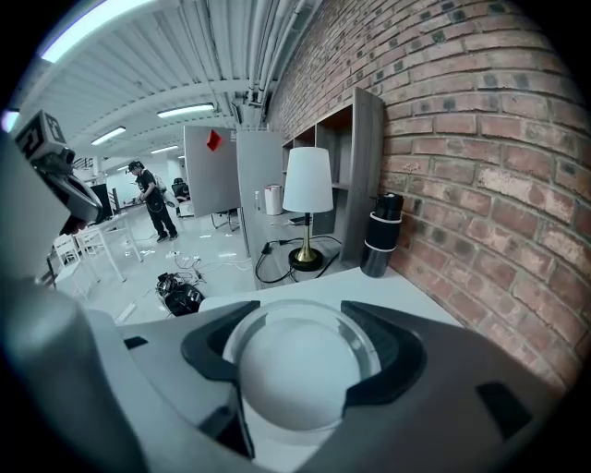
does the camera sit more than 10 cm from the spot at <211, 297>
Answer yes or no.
yes

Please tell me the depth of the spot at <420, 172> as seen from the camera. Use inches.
11.8 in

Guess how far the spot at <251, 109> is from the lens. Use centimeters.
250.0 cm

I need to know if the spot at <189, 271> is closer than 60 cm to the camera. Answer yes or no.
no

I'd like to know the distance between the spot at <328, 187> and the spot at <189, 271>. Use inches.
74.5 in

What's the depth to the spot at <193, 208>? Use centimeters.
112.2 cm

